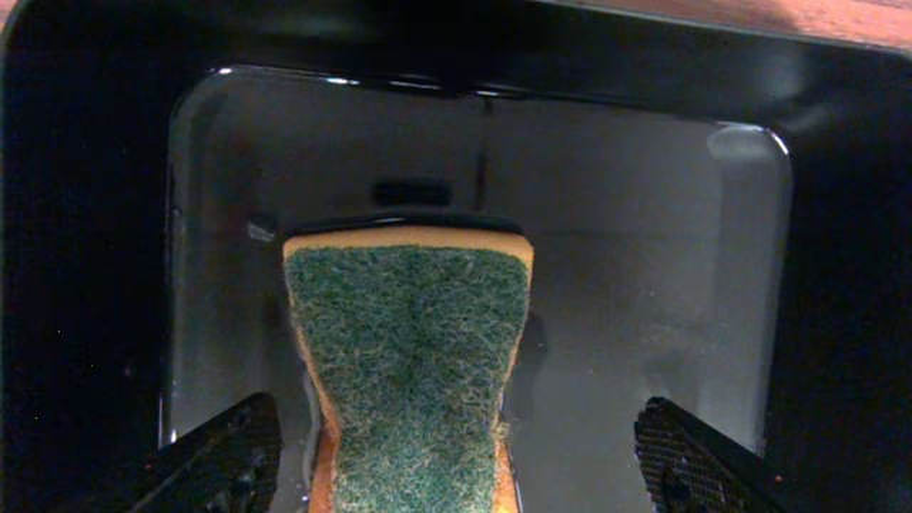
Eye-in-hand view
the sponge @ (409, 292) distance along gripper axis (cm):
1.0
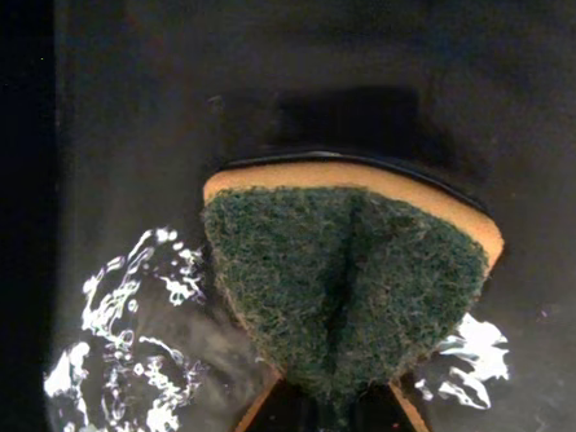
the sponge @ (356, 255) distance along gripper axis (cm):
0.5
